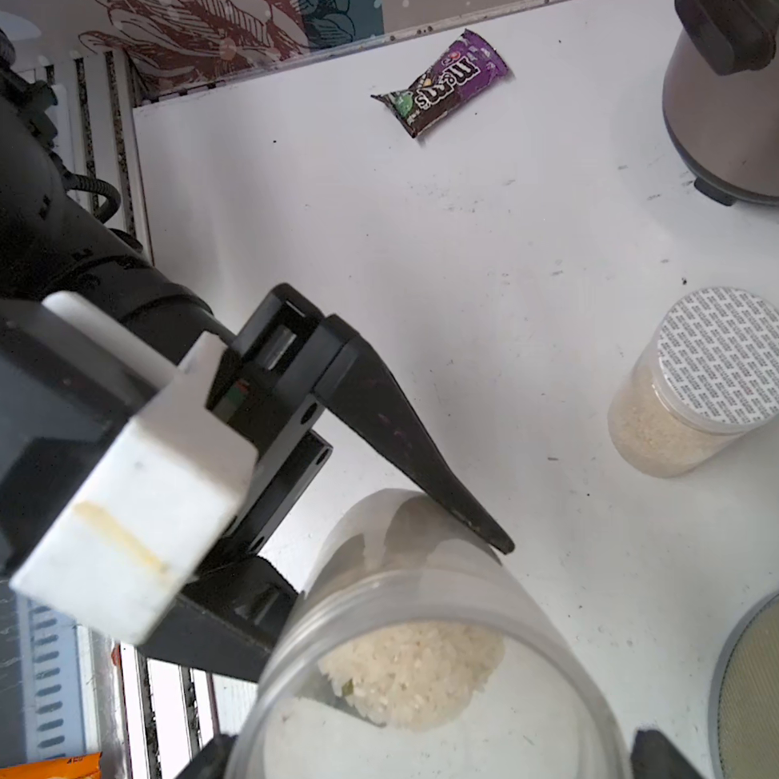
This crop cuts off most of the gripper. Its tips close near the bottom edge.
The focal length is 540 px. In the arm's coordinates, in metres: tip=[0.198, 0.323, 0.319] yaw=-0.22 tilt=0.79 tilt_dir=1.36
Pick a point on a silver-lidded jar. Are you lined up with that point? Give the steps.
Silver-lidded jar: pixel (726, 357)
Going straight down, the gripper lands at: (447, 677)
Error right in the picture ≈ 0.164 m
Error up in the picture ≈ 0.170 m
Picture right, in the arm's axes = (cos(yaw), sin(yaw)) = (cos(-0.22), sin(-0.22)) = (0.976, -0.218)
Picture up, in the arm's axes = (-sin(yaw), cos(yaw)) = (0.218, 0.976)
Move = error right × picture right + error up × picture up = 0.164 × (0.976, -0.218) + 0.170 × (0.218, 0.976) = (0.197, 0.130) m
New position = tip + move = (0.198, 0.323) + (0.197, 0.130) = (0.395, 0.453) m
Distance to move = √(0.197² + 0.130²) = 0.236 m
Lined up (within 0.02 m)? 0.236 ≥ 0.02, so no
